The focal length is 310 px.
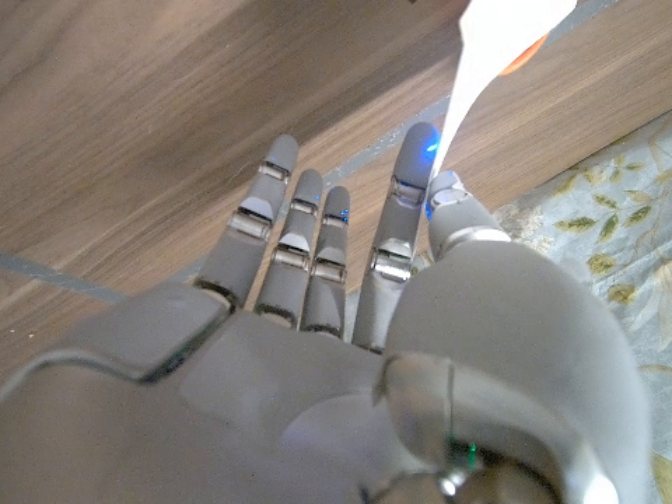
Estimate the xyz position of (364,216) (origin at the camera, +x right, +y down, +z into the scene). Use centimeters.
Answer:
(3.7, -4.2, 39.8)

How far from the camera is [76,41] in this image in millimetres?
184

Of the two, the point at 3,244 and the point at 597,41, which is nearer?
the point at 3,244

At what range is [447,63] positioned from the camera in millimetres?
274

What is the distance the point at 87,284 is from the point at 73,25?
0.226 m

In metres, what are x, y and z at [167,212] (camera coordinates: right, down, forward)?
(-0.152, -0.033, 0.288)

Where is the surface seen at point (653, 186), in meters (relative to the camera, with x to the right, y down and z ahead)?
(0.445, -0.084, 0.422)

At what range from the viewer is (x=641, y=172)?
17.07 inches

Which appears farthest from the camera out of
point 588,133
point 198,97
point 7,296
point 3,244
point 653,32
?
point 588,133

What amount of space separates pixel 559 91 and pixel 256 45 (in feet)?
1.114

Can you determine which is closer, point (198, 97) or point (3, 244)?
point (198, 97)

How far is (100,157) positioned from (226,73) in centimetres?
10.8

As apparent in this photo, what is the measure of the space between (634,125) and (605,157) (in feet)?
0.200

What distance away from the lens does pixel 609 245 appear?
1.383 feet

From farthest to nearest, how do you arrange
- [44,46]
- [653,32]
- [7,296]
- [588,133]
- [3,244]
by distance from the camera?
1. [588,133]
2. [653,32]
3. [7,296]
4. [3,244]
5. [44,46]

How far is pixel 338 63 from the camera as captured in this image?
0.242 m

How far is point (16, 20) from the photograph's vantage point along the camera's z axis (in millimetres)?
170

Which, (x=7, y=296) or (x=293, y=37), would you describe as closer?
(x=293, y=37)

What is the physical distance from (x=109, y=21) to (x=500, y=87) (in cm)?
32.4

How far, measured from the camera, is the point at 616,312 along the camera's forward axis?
39.0 centimetres

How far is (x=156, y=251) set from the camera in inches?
12.48

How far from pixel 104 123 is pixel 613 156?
2.058ft

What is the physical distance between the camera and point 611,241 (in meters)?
0.422
